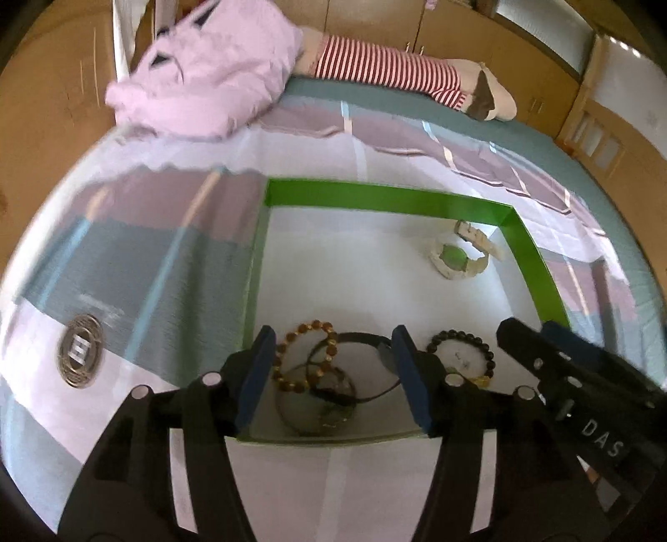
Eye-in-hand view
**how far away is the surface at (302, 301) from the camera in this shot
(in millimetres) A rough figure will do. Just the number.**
224

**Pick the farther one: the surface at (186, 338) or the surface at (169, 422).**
surface at (186, 338)

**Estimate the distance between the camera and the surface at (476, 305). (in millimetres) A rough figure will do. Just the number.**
242

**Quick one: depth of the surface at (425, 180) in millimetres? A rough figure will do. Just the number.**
366

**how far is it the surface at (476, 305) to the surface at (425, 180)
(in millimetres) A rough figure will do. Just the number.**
214

